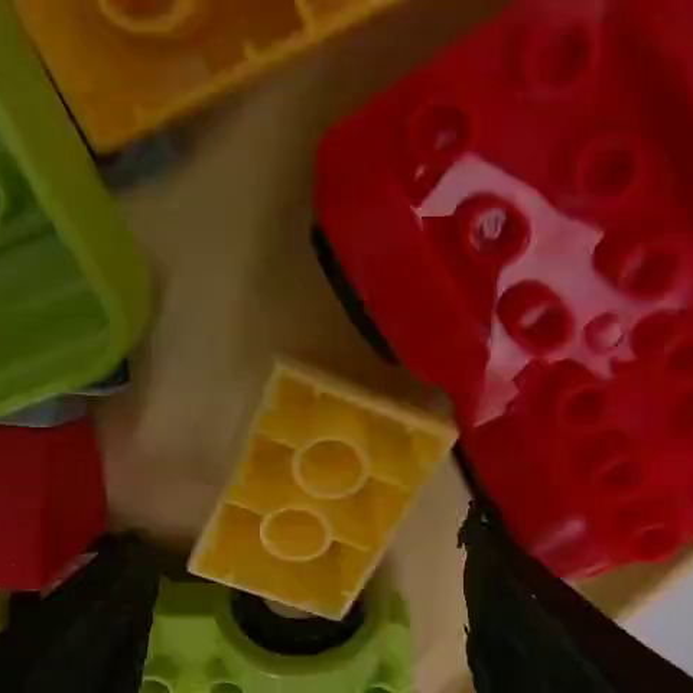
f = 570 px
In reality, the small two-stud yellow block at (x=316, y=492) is 2.8 cm wide.
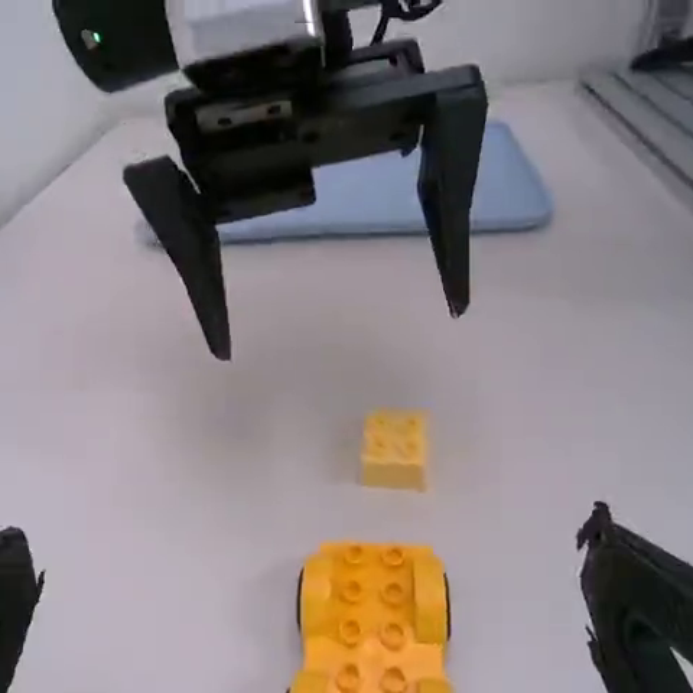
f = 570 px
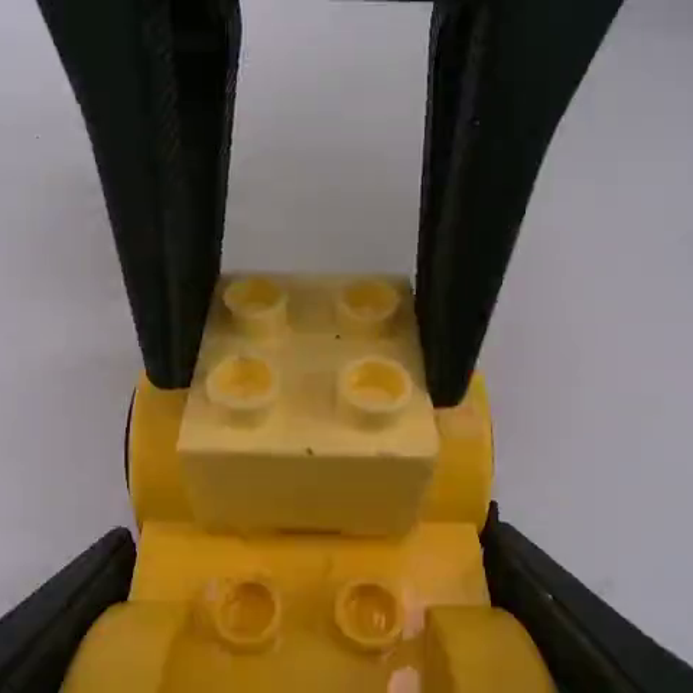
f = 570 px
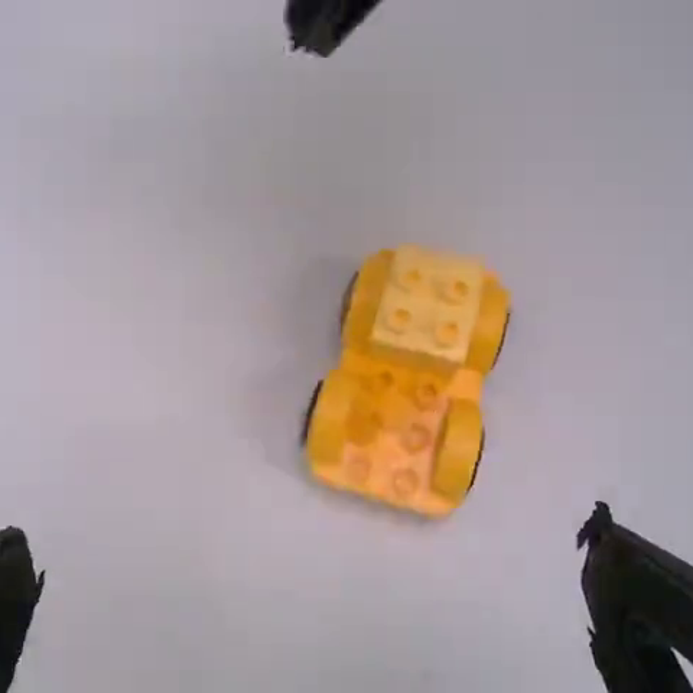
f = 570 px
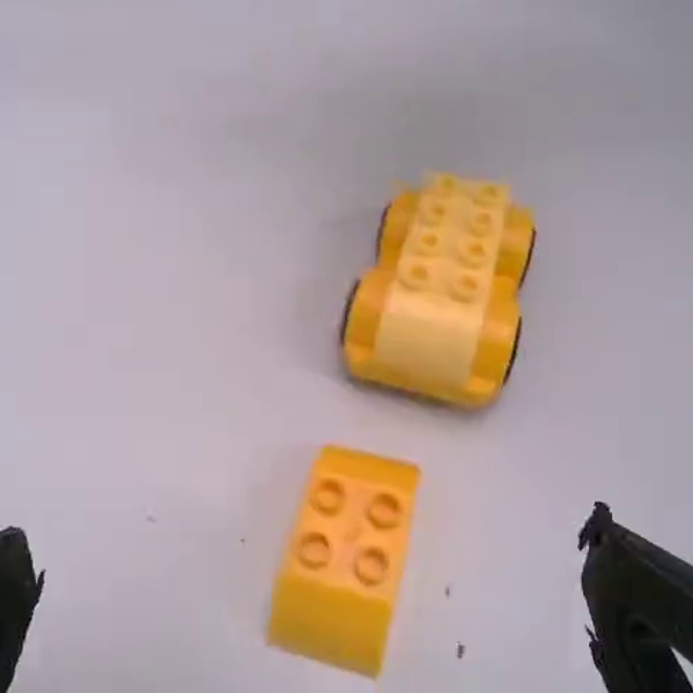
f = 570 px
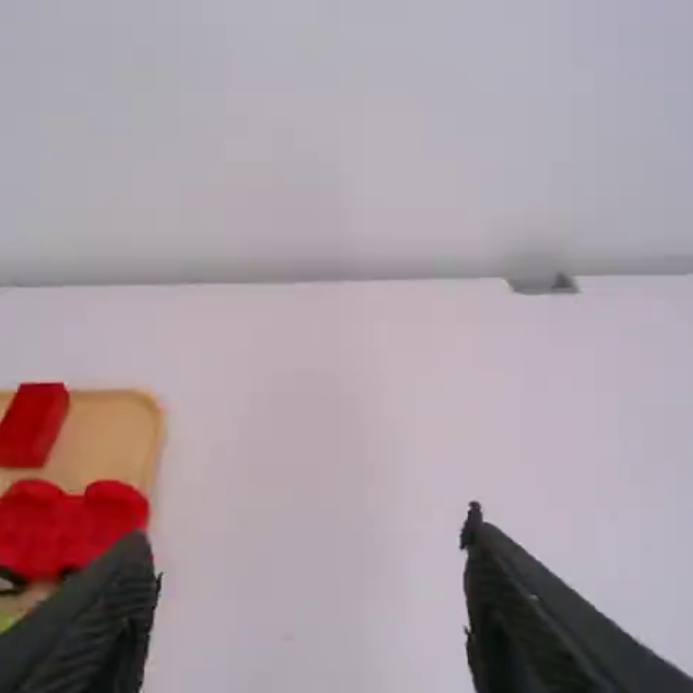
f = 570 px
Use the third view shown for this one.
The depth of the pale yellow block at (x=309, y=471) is 6.9 cm.
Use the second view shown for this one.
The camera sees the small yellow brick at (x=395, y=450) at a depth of 28.5 cm.
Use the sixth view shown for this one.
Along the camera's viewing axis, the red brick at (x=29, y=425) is 38.2 cm out.
